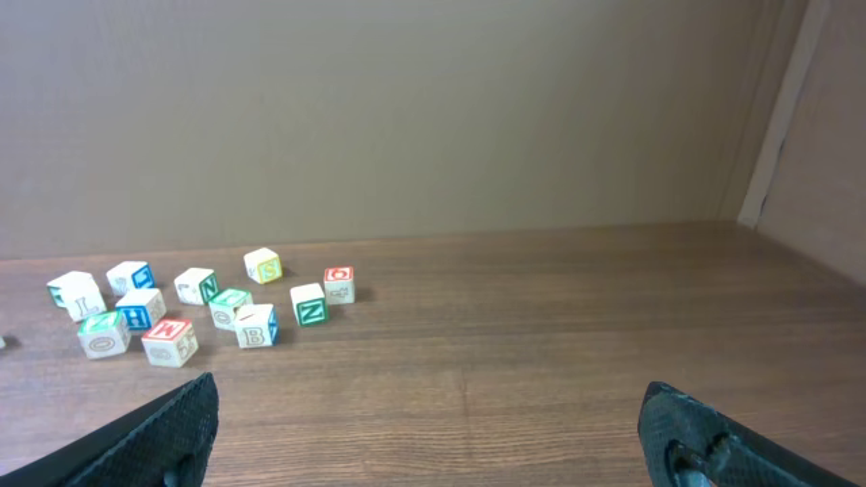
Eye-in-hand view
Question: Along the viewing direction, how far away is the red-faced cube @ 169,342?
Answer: Somewhere near 0.380 metres.

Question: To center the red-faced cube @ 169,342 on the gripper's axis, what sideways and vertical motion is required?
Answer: Move 0.228 metres left and 0.167 metres down.

